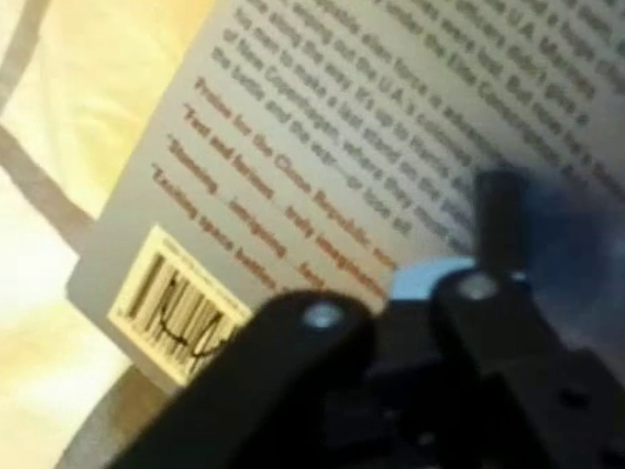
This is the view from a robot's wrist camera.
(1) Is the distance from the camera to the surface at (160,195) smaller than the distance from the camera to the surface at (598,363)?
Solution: No
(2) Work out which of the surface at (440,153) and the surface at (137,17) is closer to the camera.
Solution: Looks like the surface at (440,153).
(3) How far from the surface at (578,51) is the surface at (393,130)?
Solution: They're about 3.3 centimetres apart.
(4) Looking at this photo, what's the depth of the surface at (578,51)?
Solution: It's roughly 13.8 centimetres from the lens.
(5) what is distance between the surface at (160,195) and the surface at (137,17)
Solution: My estimate is 5.4 centimetres.
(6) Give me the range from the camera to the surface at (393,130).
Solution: Roughly 15.9 centimetres.
